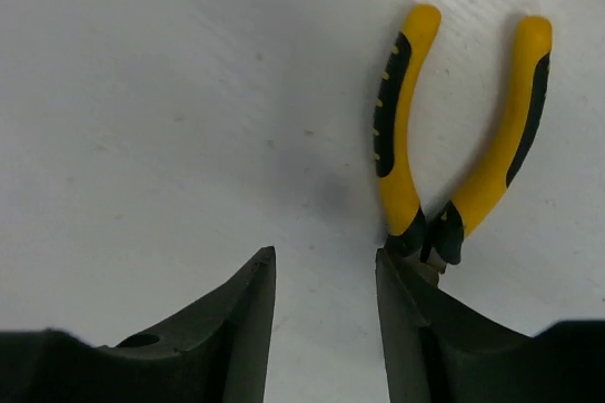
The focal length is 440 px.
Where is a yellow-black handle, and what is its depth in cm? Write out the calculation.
Position in the image: (472, 203)
Edges: (448, 261), (550, 24)
Size in the image = sqrt((550 - 448)^2 + (261 - 24)^2) = 258 px
True size ≈ 8.5 cm
Depth = focal length * true size / size in the image = 440 * 8.5 / 258 = 14.5 cm
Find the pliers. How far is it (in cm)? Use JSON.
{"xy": [432, 244], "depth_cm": 16.0}
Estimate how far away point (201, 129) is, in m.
0.16
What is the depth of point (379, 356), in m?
0.21
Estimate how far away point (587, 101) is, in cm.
15.2
